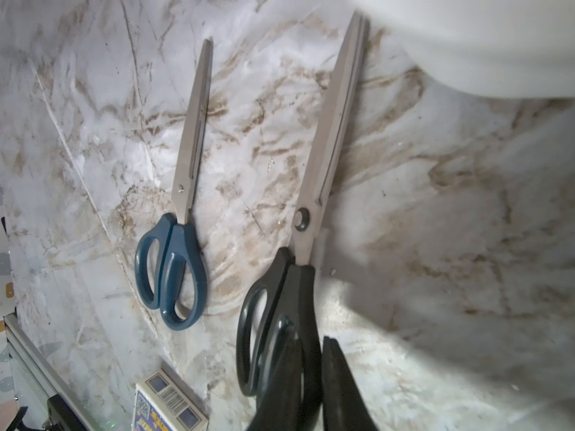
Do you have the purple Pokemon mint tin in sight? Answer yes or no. No.
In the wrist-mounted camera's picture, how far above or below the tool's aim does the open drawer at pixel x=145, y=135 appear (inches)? I can't see the open drawer here.
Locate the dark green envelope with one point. This photo doesn't show any dark green envelope.
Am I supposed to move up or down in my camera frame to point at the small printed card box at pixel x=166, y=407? Down.
